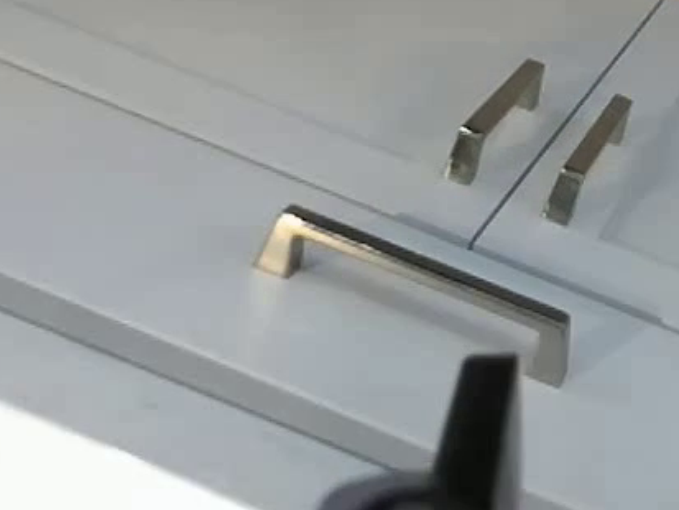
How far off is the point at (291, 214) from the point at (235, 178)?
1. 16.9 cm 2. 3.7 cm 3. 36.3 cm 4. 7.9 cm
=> 4.
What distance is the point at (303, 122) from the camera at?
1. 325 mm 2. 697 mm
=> 2.
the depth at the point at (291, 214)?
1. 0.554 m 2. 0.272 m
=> 1.
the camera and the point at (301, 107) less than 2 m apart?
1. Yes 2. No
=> 1.
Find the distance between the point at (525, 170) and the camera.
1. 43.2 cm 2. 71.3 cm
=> 2.
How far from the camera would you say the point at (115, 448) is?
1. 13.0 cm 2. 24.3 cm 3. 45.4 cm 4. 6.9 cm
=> 3.
